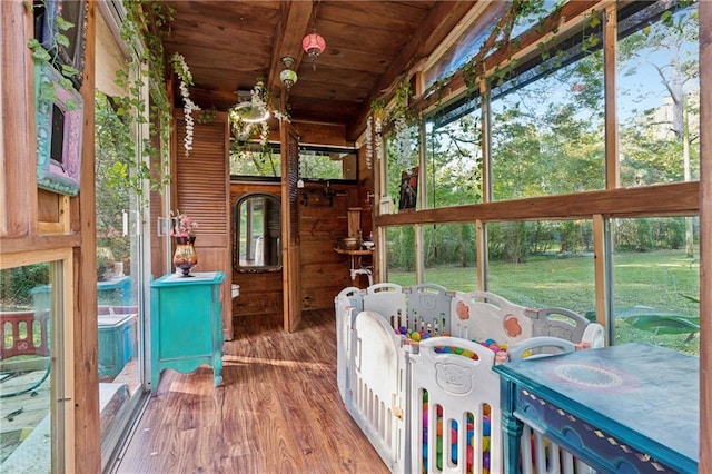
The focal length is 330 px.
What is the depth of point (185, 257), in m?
2.633
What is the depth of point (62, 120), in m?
0.983
